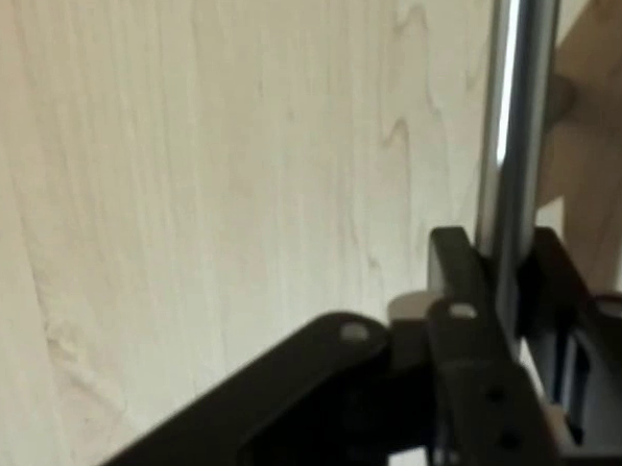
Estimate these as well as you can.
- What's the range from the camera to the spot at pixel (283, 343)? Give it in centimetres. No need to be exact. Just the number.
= 12
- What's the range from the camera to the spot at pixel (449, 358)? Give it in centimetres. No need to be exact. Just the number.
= 11
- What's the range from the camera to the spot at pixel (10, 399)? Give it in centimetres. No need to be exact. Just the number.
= 42
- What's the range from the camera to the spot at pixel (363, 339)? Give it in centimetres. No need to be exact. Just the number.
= 12
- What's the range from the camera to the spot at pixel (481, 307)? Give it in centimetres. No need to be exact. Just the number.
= 13
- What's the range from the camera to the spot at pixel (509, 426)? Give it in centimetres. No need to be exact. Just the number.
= 9
